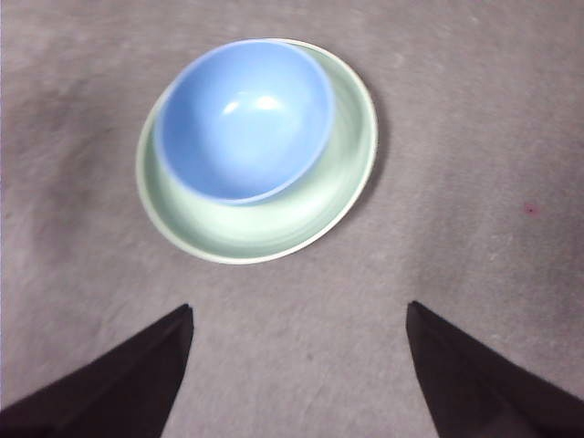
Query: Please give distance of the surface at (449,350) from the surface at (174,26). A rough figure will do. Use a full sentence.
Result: The actual distance between the surface at (449,350) and the surface at (174,26) is close to 0.43 m.
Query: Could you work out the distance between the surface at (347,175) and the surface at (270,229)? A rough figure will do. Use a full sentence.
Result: A string stretched from the surface at (347,175) to the surface at (270,229) would measure 0.08 m.
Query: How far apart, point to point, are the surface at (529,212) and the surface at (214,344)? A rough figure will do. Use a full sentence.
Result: The actual distance between the surface at (529,212) and the surface at (214,344) is close to 0.26 m.
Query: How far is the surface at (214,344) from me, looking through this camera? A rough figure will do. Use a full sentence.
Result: From where the picture was taken, the surface at (214,344) is about 0.32 m away.
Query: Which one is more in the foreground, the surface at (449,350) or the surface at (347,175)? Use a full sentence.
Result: Between the surface at (449,350) and the surface at (347,175), the one that comes first in depth is the surface at (449,350).
